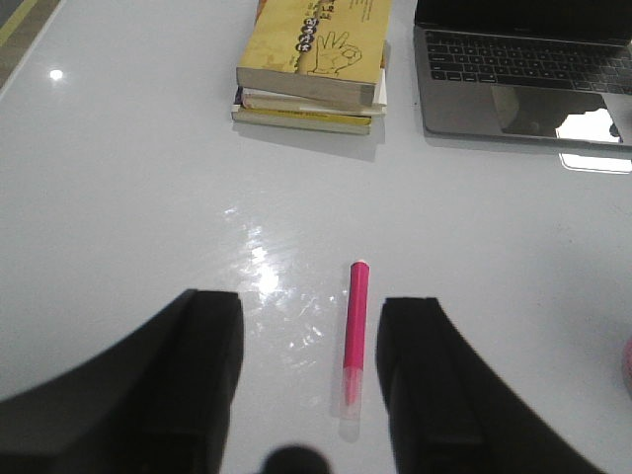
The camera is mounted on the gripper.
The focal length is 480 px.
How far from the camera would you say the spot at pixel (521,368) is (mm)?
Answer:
387
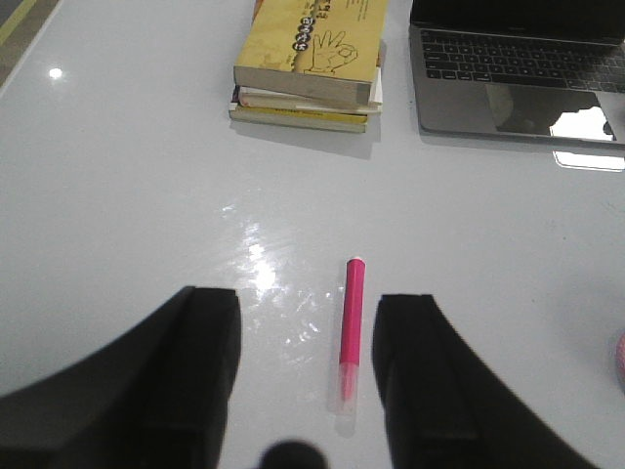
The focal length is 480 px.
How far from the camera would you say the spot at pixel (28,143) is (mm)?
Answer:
498
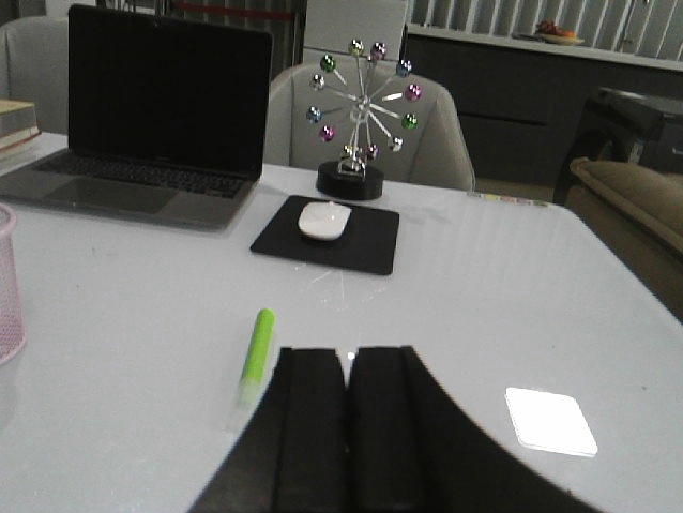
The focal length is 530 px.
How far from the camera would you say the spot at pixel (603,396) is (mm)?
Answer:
437
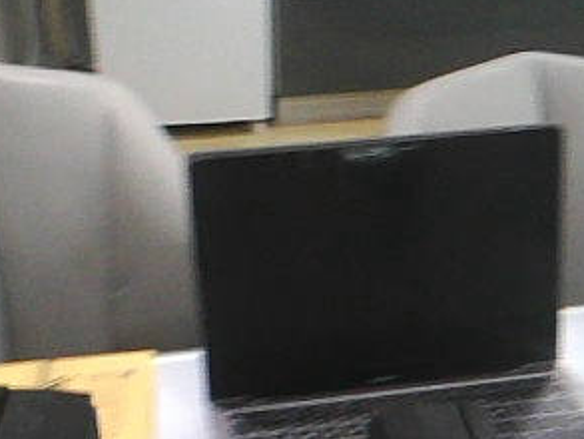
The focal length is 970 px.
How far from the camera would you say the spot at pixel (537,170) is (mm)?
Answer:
776
